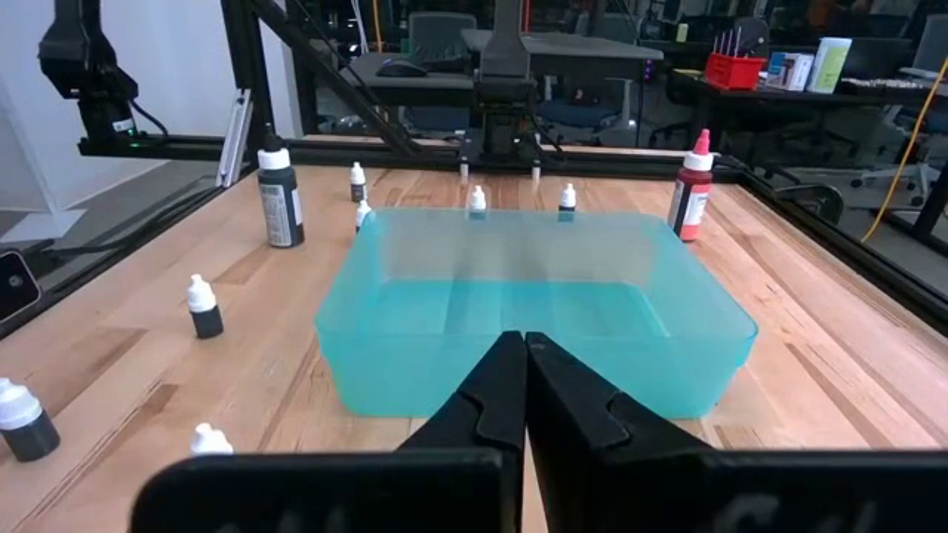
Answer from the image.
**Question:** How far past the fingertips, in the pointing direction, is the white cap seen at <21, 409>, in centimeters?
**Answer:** 10.9 cm.

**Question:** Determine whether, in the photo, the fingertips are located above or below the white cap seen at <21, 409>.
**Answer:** Above.

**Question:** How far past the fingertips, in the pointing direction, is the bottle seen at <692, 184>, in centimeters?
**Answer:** 39.5 cm.

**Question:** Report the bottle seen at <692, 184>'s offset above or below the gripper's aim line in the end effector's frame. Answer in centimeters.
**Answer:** 3.7 cm down.

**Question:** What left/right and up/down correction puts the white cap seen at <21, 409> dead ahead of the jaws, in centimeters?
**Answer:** 24.9 cm to the left, 10.0 cm down.

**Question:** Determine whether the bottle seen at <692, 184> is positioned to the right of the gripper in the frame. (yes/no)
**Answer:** Yes.

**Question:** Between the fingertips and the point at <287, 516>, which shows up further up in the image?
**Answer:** The fingertips.

